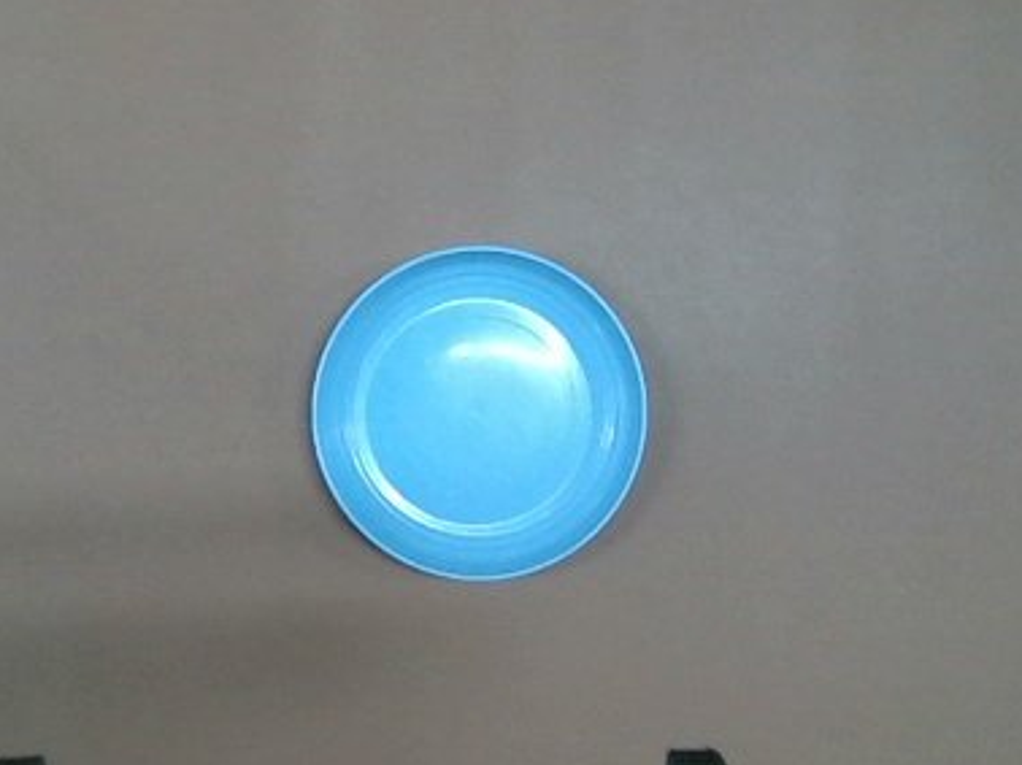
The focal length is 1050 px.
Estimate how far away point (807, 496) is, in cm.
63.7
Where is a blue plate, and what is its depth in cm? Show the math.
Pixel: (482, 387)
Edges: (314, 414), (644, 414)
Apparent size = 644 − 314 = 330 px
True size ≈ 19.6 cm
Depth = focal length × true size / apparent size = 1050 × 19.6 / 330 = 62.4 cm
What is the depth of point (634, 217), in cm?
63.9
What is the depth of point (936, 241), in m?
0.63
